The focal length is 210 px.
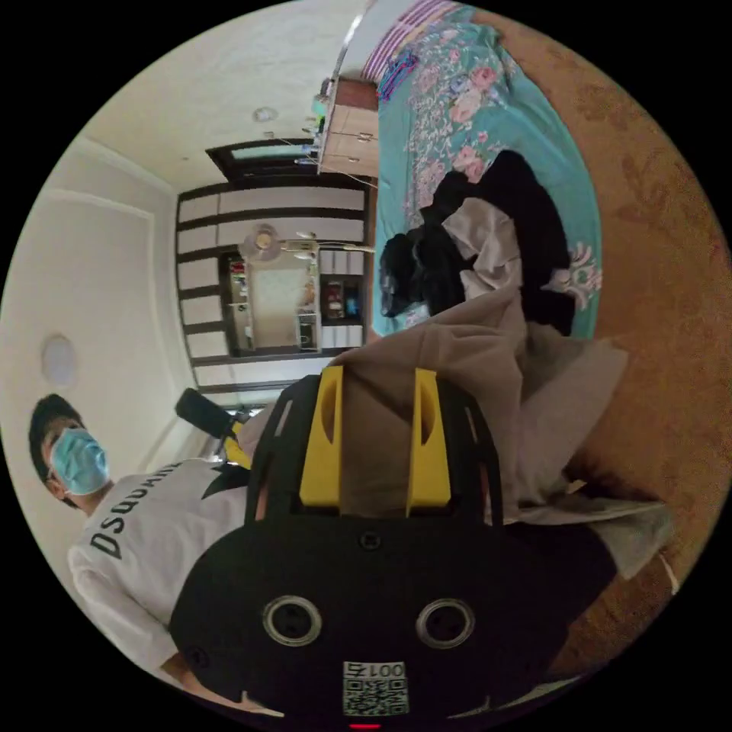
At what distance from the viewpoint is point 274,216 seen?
2743 mm

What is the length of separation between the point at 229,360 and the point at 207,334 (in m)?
0.629

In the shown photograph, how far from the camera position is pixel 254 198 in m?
2.508

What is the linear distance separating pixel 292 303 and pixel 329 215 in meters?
1.652

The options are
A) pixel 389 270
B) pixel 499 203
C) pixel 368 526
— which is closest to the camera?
pixel 368 526

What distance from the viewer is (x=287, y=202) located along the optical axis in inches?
105.63

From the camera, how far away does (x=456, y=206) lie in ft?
1.585

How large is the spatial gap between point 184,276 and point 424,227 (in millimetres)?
4110

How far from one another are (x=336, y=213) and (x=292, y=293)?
1.579 metres

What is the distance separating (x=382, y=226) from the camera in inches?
42.38

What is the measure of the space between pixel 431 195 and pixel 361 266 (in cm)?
300.3

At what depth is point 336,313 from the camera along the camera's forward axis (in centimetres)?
374.0

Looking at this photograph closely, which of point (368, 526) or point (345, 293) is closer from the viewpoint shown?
point (368, 526)

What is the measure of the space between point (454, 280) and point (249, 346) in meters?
3.844

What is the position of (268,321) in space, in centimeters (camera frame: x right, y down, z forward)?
(-182.0, -92.2, 361.1)

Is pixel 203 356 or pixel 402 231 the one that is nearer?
pixel 402 231

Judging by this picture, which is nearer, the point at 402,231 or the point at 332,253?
the point at 402,231

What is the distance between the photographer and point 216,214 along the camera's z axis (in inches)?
95.53

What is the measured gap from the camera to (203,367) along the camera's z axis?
3197 millimetres

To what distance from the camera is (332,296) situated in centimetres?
360.9

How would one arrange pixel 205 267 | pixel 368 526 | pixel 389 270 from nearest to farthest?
pixel 368 526 → pixel 389 270 → pixel 205 267

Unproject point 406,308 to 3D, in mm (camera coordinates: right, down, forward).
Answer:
(160, -265, 863)

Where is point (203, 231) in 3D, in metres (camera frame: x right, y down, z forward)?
(-2.749, -2.345, 2.480)
